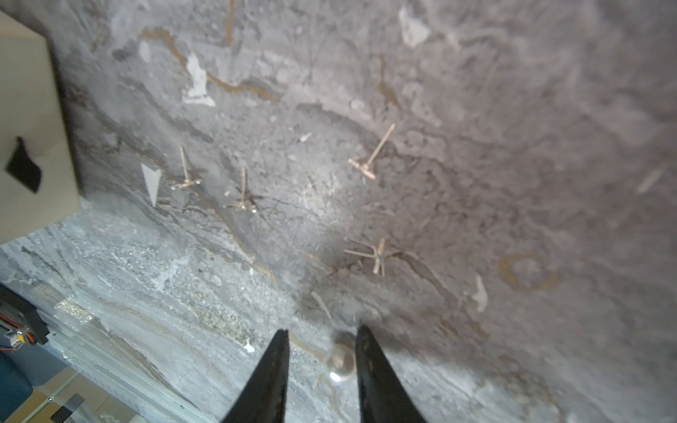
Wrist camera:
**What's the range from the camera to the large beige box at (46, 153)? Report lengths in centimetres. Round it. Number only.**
9

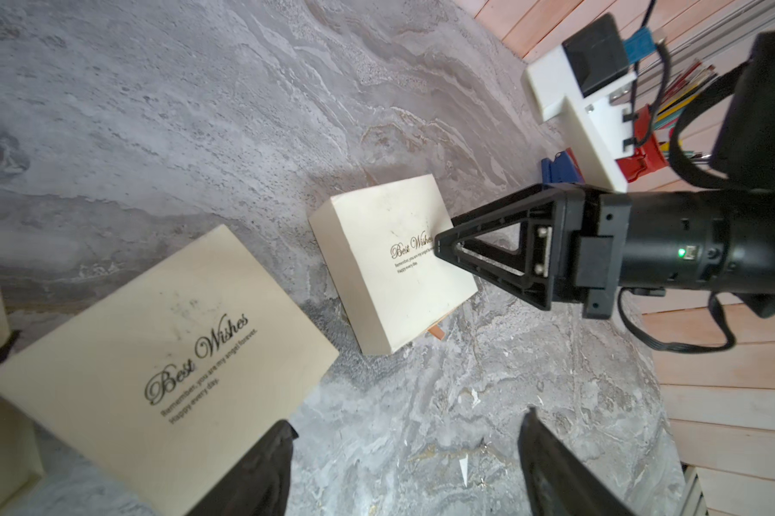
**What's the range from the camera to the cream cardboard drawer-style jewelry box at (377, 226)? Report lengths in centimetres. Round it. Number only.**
18

